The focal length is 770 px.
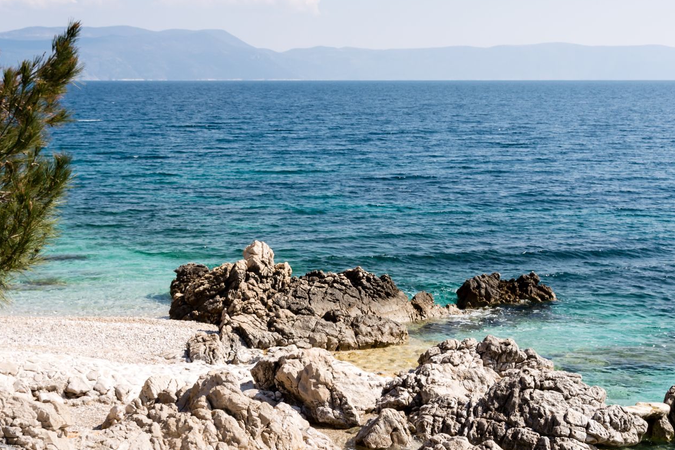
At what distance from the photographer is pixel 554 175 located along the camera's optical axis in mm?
49496

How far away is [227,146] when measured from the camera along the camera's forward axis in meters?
64.4

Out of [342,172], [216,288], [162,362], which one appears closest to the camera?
[162,362]

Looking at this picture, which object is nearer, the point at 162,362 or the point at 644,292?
the point at 162,362

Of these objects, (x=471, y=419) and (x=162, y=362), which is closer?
(x=471, y=419)

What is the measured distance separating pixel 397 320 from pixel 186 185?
979 inches

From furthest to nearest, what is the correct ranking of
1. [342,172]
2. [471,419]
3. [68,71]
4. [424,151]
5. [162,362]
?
[424,151]
[342,172]
[162,362]
[471,419]
[68,71]

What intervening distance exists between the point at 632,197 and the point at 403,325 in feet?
81.5

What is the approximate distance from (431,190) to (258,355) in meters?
26.2

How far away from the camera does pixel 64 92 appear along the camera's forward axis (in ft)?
28.2

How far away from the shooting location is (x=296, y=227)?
33.1 m

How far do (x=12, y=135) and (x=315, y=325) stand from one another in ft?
42.4

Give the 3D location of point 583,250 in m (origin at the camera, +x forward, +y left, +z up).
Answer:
(30.04, -9.38, -0.98)

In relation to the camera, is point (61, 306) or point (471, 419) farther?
point (61, 306)

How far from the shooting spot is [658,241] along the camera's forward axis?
31755 mm

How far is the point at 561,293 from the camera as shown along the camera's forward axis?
25.1 meters

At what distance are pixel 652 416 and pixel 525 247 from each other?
647 inches

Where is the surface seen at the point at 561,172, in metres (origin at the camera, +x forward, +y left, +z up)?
(50.54, -14.40, 3.37)

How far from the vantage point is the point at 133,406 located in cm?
1200

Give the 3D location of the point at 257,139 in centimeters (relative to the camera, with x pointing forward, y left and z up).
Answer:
(7074, 742, 789)

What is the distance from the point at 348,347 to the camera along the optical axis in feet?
65.0

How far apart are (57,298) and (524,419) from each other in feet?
49.8

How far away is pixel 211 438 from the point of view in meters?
10.9
